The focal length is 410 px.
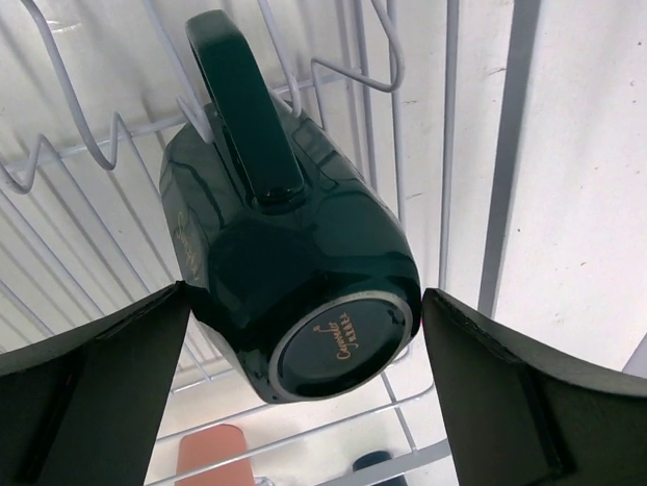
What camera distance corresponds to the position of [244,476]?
34.8cm

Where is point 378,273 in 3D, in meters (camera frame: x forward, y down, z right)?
(0.112, 0.008, 0.015)

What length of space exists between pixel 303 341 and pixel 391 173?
167 millimetres

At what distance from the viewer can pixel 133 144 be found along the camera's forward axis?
8.01 inches

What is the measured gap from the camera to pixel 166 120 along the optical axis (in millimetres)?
201

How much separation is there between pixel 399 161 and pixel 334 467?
0.411 meters

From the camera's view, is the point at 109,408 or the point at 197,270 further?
the point at 197,270

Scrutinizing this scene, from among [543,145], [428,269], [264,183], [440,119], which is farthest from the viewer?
[428,269]

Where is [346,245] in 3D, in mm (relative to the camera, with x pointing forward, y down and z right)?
(113, 1, 6)

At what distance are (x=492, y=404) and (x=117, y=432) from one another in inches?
3.48

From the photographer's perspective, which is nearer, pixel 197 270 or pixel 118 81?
pixel 197 270

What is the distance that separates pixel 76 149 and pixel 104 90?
3.4 cm

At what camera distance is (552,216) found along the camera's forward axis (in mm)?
320

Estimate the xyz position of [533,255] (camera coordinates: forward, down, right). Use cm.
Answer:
(34.3, 1.1, 17.7)

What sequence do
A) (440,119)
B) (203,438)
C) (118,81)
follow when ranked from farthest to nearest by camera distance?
(203,438) > (440,119) > (118,81)

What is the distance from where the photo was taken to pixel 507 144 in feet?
0.404

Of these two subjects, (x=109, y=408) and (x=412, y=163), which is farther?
(x=412, y=163)

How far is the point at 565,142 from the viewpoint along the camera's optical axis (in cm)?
27.6

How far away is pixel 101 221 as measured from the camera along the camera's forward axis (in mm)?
223

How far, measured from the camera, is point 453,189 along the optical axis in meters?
0.277

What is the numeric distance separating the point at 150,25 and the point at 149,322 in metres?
0.134

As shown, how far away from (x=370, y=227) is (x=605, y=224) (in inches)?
12.50

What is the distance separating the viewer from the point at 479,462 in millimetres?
96
